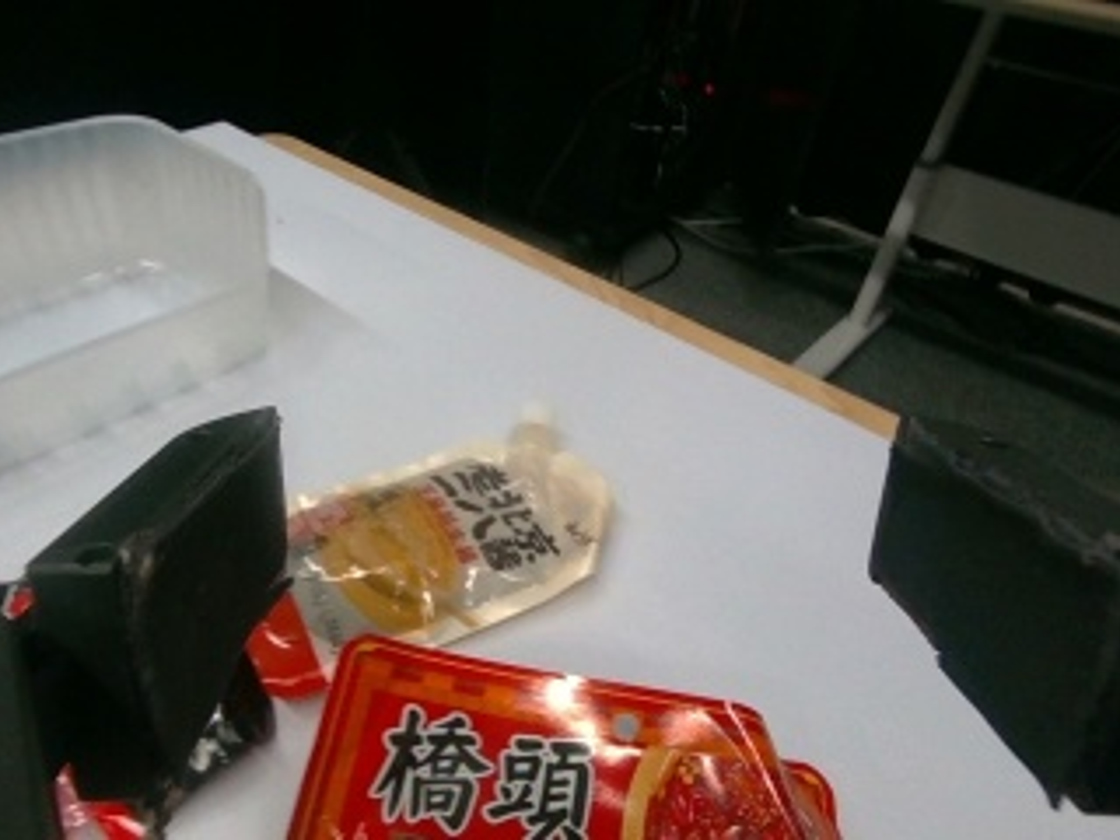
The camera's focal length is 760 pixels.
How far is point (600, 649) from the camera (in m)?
0.290
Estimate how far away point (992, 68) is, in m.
1.423
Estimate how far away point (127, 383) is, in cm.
35.6
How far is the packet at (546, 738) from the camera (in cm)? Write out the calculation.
True size ≈ 13.4 cm
Edge pixels: (320, 738), (768, 738)
Size in the image = 768 − 320 = 448 px
Depth = focal length × true size ÷ size in the image = 760 × 13.4 ÷ 448 = 22.7 cm
